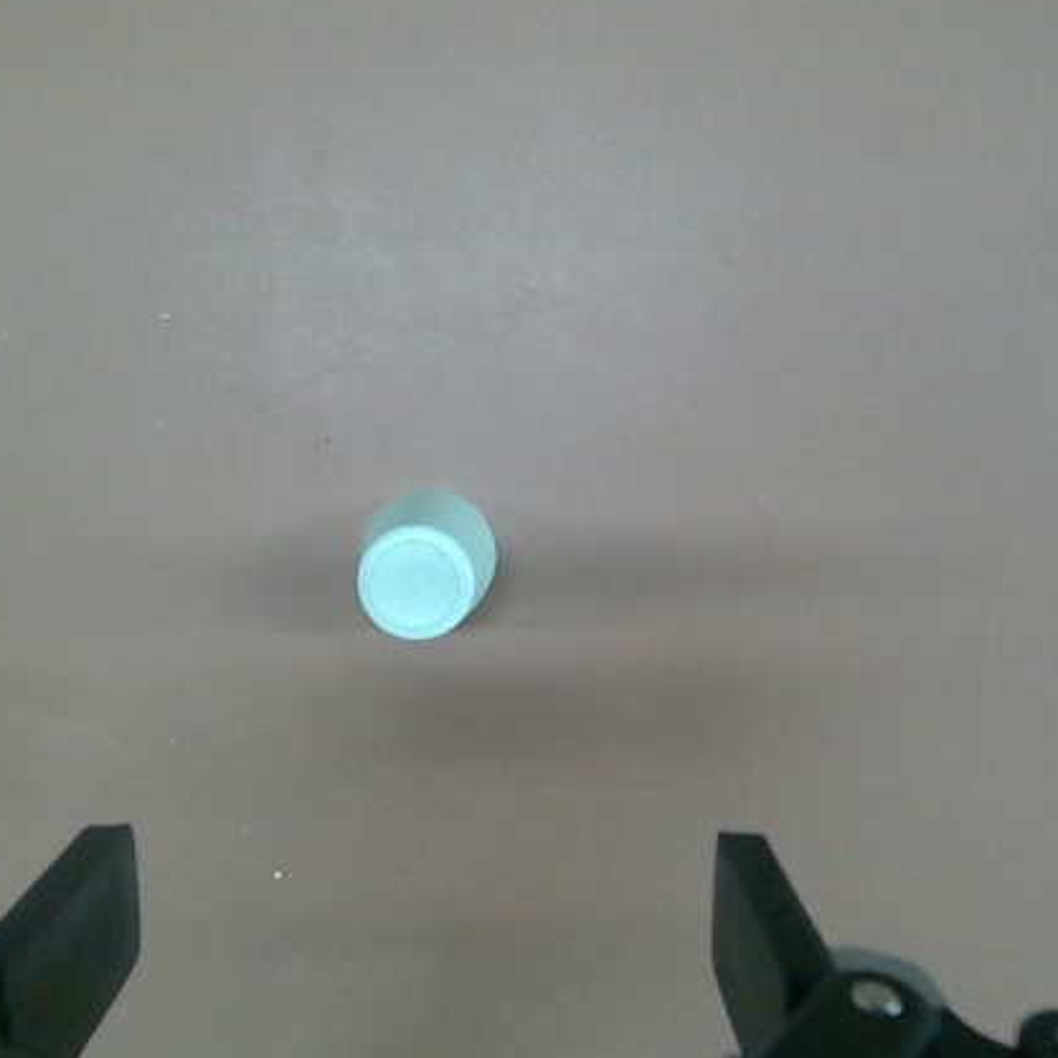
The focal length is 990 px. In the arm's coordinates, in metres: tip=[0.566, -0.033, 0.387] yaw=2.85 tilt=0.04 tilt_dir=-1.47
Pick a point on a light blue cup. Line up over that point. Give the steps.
Light blue cup: pixel (430, 544)
Where the gripper would land: (484, 563)
Offset right in the picture ≈ -0.025 m
Offset up in the picture ≈ 0.013 m
Picture right, in the arm's axes = (cos(yaw), sin(yaw)) = (cos(2.85), sin(2.85)) = (-0.958, 0.287)
Picture up, in the arm's axes = (-sin(yaw), cos(yaw)) = (-0.287, -0.958)
Move = offset right × picture right + offset up × picture up = -0.025 × (-0.958, 0.287) + 0.013 × (-0.287, -0.958) = (0.020, -0.020) m
Goal = tip + move = (0.566, -0.033) + (0.020, -0.020) = (0.586, -0.053) m
Distance to move = √(0.020² + (-0.020)²) = 0.028 m
Lined up before the move (within 0.02 m)? 0.028 ≥ 0.02, so no
